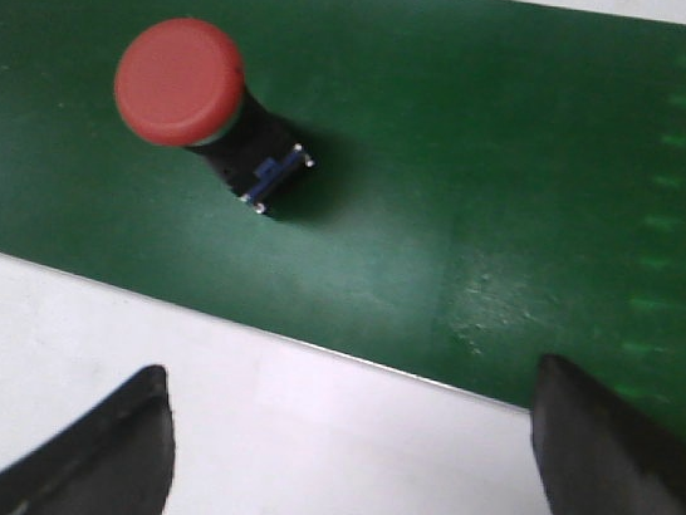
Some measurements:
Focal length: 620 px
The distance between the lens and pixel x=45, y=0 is 28cm.
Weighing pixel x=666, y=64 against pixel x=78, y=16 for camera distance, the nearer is pixel x=666, y=64.
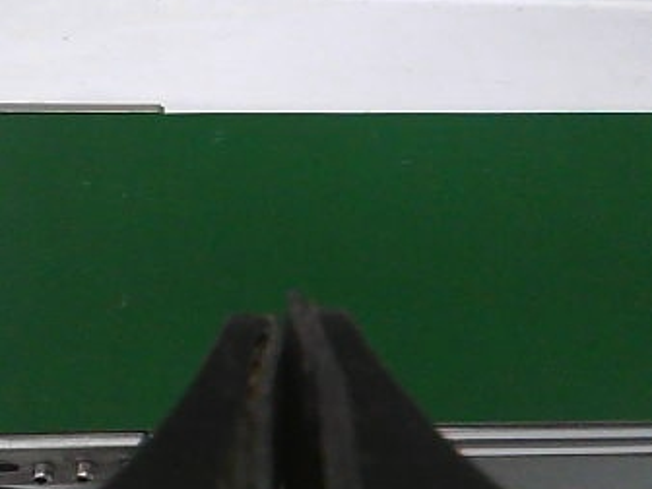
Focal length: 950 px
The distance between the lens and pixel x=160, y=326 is 35cm.
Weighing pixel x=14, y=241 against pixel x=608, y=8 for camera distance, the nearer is pixel x=14, y=241.
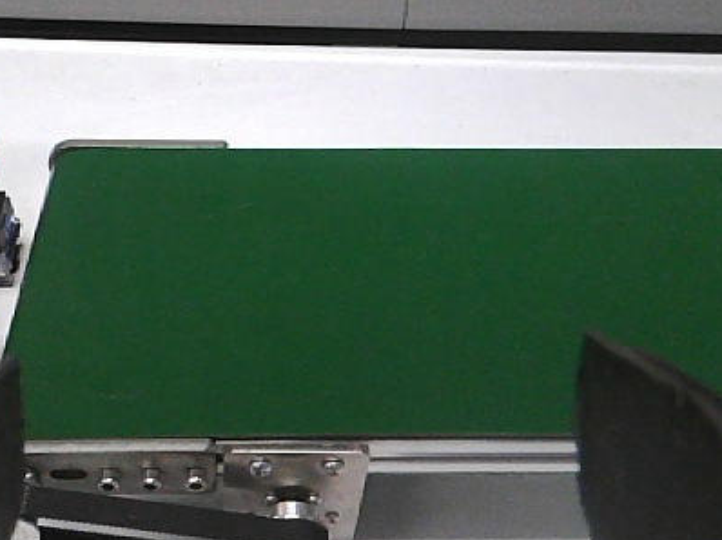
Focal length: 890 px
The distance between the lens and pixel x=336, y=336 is 33cm.
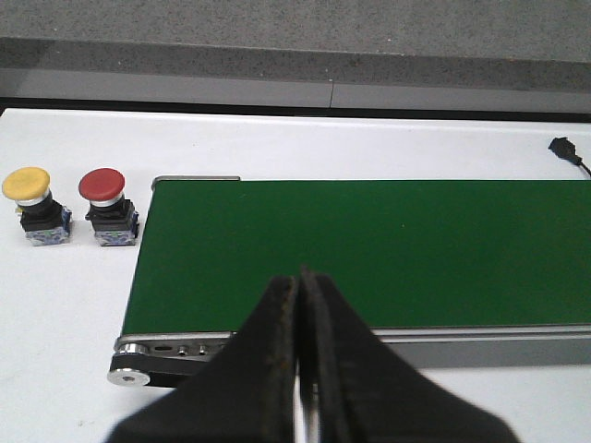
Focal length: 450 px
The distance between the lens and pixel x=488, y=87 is 57cm.
